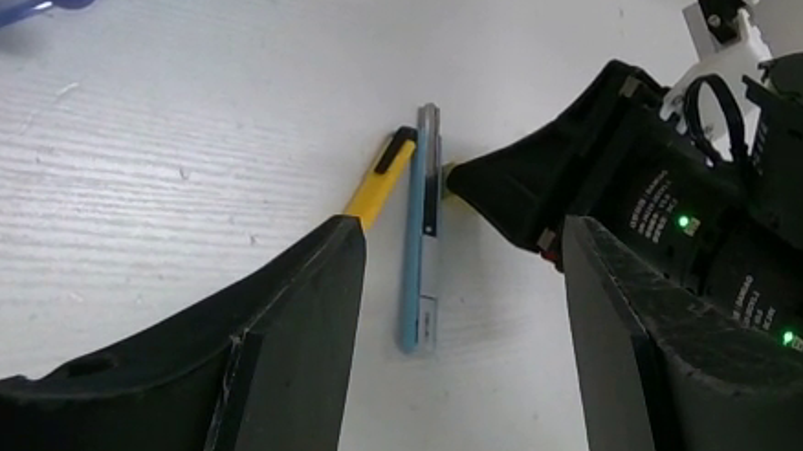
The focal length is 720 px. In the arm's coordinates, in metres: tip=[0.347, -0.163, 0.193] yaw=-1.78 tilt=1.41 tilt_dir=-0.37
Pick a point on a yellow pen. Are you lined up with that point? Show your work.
Yellow pen: pixel (376, 187)
Where the gripper would land, going straight down: (130, 352)
Gap right in the image ~ 0.098 m
Gap up in the image ~ 0.093 m
Image right, in the arm's axes = (cos(yaw), sin(yaw)) = (cos(-1.78), sin(-1.78)) = (-0.208, -0.978)
Image up, in the arm's axes = (-sin(yaw), cos(yaw)) = (0.978, -0.208)
Move = gap right * image right + gap up * image up = 0.098 * (-0.208, -0.978) + 0.093 * (0.978, -0.208) = (0.071, -0.115) m
New position = tip + move = (0.347, -0.163) + (0.071, -0.115) = (0.418, -0.278) m
Distance to move = sqrt(0.071**2 + (-0.115)**2) = 0.135 m
Lined up (within 0.02 m)? 0.135 >= 0.02, so no
